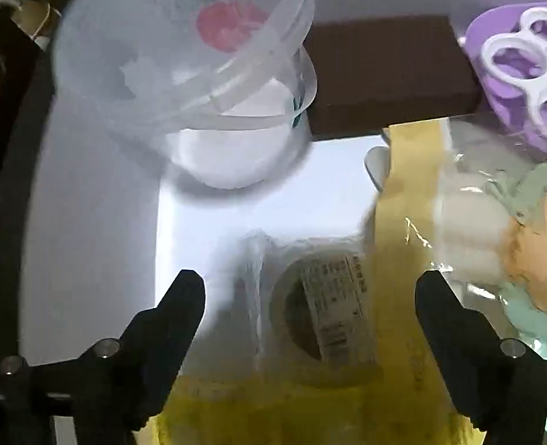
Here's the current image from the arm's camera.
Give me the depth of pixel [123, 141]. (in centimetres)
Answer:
16.8 centimetres.
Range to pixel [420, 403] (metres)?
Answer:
0.125 metres.
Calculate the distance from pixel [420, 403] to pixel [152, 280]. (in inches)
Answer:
6.0 inches.
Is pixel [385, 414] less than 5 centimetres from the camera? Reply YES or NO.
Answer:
NO.
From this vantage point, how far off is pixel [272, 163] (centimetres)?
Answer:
20.4 centimetres.
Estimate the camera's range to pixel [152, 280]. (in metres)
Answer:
0.197 metres.
